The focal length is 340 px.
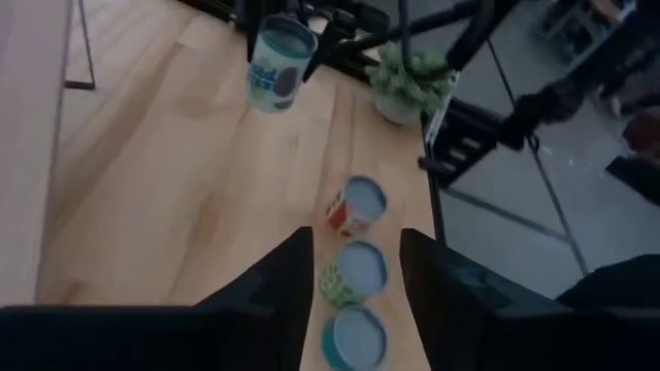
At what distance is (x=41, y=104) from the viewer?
227 millimetres

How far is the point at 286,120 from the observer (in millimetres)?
541

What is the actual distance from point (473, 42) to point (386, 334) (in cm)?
54.2

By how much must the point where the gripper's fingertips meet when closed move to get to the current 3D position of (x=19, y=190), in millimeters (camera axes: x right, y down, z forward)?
(-191, -18, 81)

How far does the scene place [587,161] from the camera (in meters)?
3.344

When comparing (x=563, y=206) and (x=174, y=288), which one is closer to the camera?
(x=174, y=288)

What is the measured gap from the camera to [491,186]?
2.461m

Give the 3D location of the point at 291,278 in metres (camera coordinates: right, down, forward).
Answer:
(-0.008, 0.019, 0.069)

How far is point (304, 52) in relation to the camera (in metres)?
0.345

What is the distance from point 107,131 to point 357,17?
12.57 inches

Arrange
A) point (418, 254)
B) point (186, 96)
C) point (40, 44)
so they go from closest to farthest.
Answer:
point (418, 254) → point (40, 44) → point (186, 96)

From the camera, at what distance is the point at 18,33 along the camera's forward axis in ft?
0.828

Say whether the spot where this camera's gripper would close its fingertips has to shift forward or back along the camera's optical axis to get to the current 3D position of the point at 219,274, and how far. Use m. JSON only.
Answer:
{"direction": "forward", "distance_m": 0.246}

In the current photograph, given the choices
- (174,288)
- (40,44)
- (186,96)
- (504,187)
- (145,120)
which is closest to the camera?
(40,44)

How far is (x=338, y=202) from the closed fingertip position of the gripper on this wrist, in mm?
324

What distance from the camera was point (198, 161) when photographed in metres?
0.426

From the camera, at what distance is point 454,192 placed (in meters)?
2.230

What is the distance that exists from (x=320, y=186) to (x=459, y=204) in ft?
6.167

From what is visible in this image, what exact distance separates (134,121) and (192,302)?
24.6cm

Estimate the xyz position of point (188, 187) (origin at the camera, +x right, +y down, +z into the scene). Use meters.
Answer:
(-0.173, -0.002, 0.400)

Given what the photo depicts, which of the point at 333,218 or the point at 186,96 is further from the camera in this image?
the point at 186,96

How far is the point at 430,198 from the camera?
0.579 metres

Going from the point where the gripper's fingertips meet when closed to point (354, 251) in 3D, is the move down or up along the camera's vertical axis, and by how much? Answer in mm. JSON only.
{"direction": "down", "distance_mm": 53}

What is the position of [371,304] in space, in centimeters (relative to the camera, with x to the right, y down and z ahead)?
(4.9, 14.3, 41.2)

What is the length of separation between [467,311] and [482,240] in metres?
2.195

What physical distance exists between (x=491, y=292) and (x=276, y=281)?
0.140 feet

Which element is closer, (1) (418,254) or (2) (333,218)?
(1) (418,254)
